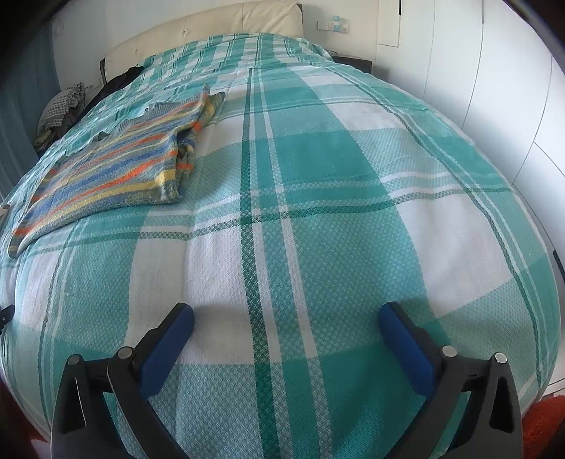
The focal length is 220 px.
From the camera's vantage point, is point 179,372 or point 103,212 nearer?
point 179,372

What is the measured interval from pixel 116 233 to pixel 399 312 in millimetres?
176

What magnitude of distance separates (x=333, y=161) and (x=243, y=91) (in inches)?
10.04

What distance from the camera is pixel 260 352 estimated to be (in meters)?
0.08

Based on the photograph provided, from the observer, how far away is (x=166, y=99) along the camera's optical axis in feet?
1.08

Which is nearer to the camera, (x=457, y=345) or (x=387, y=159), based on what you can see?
(x=457, y=345)

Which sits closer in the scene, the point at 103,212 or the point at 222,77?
the point at 103,212

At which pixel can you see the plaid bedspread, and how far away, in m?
(318,212), 0.122 m

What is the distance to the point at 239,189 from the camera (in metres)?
0.14

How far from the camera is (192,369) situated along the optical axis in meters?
0.07

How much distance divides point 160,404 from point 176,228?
0.325 feet

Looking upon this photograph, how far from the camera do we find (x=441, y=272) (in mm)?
93

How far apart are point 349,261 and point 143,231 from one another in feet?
0.42

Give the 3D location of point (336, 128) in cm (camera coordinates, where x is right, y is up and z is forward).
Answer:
(4.9, 11.0, 18.6)

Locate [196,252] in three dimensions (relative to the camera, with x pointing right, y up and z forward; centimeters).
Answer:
(-4.8, -0.5, 11.0)

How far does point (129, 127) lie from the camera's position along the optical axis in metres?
0.25

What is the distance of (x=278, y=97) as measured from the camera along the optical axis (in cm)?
25.3

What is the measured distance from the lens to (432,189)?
13.0cm
